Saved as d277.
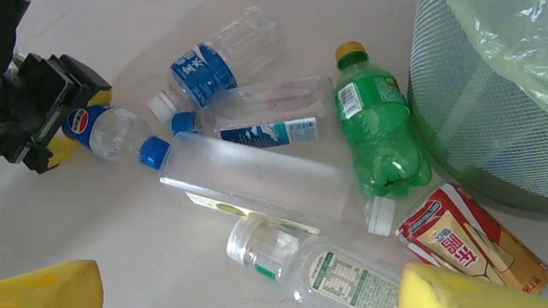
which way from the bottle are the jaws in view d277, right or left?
Left.

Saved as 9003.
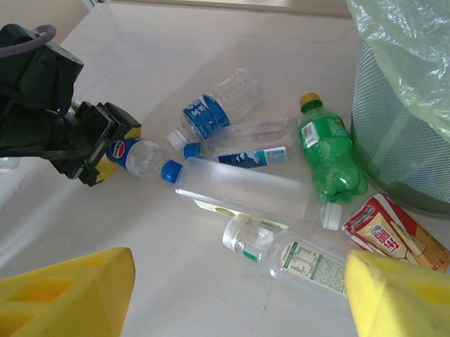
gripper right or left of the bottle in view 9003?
Left.

